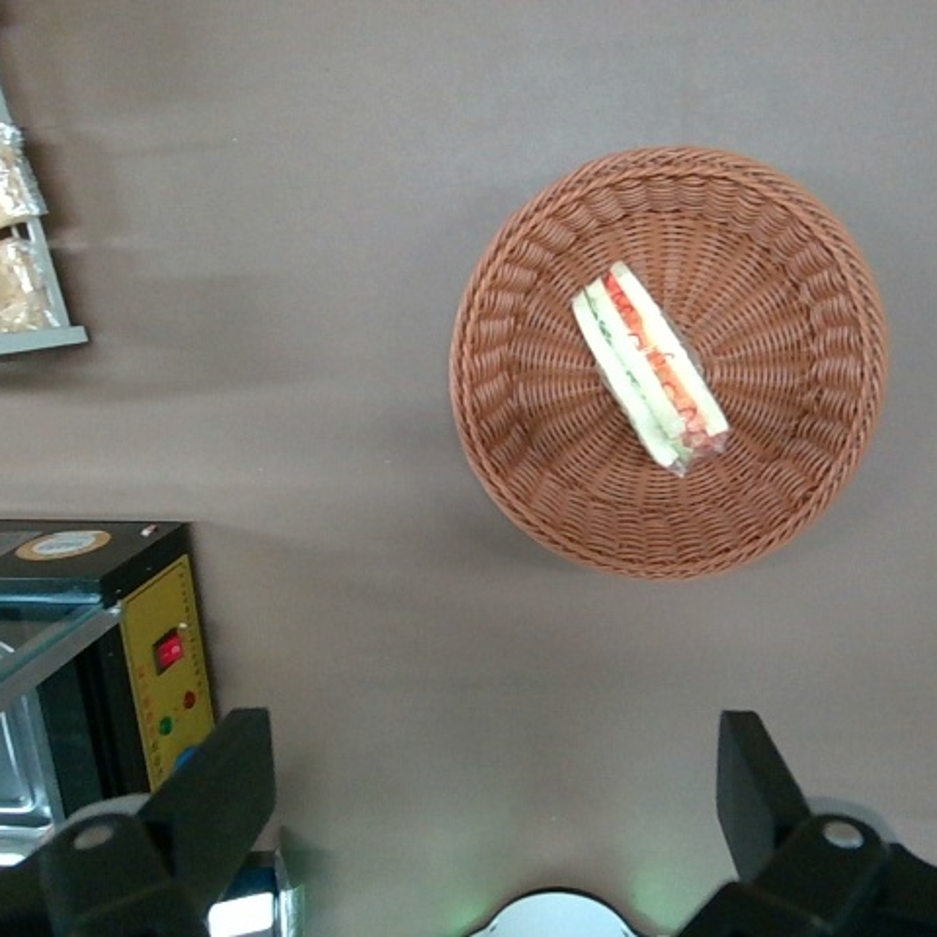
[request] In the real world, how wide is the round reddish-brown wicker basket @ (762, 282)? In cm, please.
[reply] 28.9 cm
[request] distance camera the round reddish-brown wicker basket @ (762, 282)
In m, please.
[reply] 0.529 m
